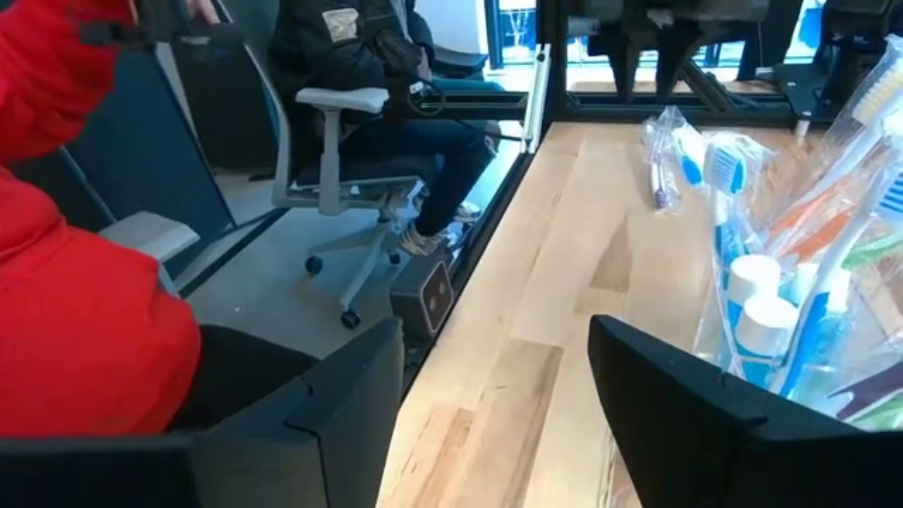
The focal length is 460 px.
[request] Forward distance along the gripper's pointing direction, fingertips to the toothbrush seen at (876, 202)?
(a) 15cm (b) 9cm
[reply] b
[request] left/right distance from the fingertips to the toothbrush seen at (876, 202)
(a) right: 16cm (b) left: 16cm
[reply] a
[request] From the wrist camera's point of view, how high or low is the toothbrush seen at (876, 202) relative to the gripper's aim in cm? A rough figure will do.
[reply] Up: 1cm.
